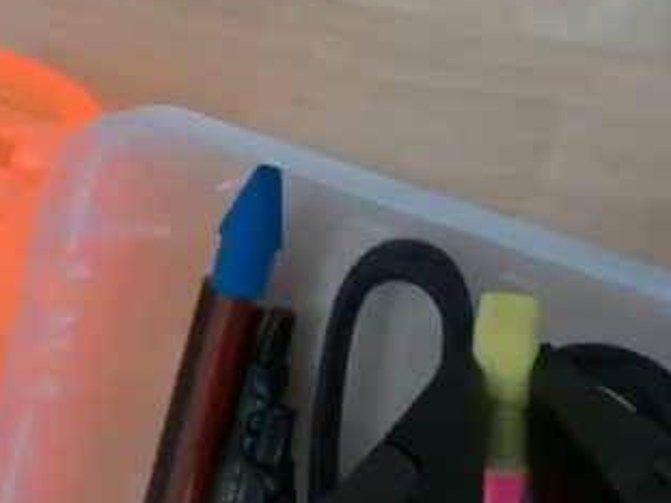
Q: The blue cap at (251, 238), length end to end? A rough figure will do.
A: around 0.03 m
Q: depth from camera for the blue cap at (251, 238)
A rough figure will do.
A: around 0.14 m
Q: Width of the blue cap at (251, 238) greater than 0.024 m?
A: no
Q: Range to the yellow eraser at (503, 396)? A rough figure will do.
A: around 0.10 m
